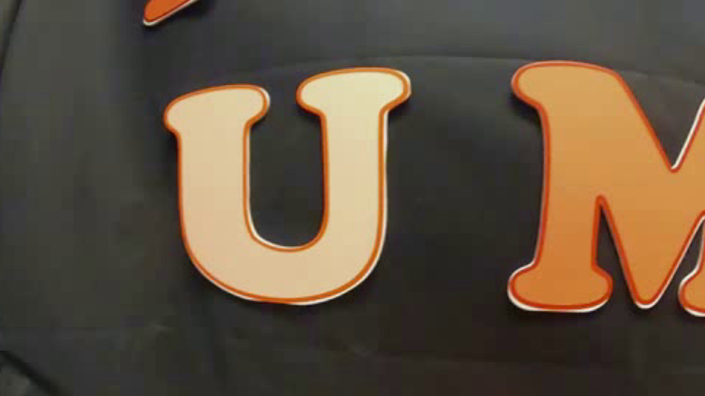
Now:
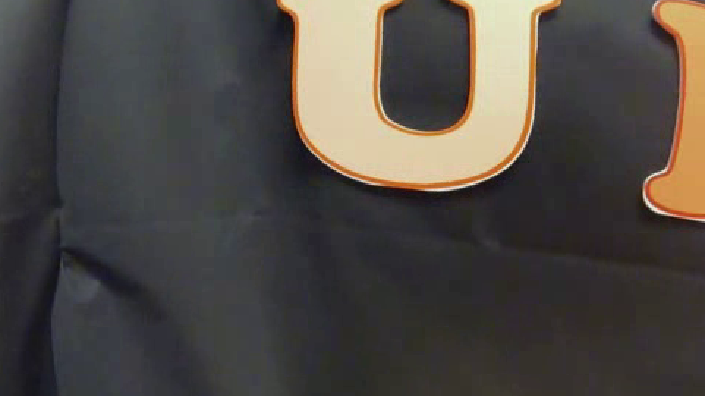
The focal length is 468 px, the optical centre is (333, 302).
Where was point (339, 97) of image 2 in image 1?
[216, 216]
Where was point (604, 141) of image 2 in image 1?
[468, 237]
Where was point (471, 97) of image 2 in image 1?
[326, 210]
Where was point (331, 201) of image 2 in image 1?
[222, 314]
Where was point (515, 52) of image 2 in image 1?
[364, 158]
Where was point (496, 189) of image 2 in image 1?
[360, 299]
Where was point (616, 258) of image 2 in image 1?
[488, 357]
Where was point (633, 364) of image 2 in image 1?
out of view
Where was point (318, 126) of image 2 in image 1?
[202, 244]
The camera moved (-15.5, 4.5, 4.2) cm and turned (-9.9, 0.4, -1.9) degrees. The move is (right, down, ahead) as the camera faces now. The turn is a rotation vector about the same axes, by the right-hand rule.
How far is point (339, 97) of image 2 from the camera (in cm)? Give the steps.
In image 1: (216, 216)
Lens distortion: too large to triangulate
Depth ≈ 50.8 cm
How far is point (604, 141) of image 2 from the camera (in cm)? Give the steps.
In image 1: (468, 237)
Lens distortion: too large to triangulate
Depth ≈ 42.6 cm
